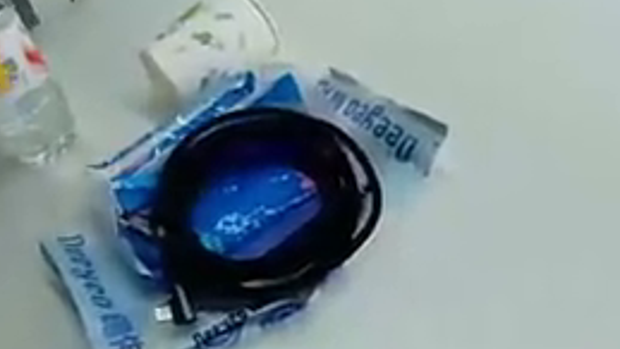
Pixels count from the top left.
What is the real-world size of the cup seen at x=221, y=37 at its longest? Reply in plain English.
I make the cup seen at x=221, y=37 about 0.09 m.
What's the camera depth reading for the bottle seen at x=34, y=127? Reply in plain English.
Maybe 0.33 m.
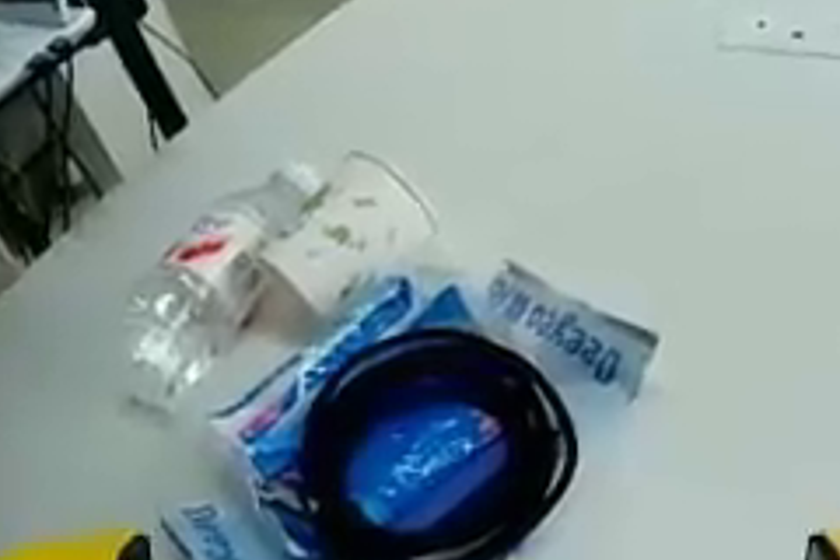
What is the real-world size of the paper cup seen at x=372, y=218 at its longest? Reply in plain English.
I make the paper cup seen at x=372, y=218 about 0.08 m.
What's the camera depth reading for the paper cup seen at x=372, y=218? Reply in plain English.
Maybe 0.38 m.
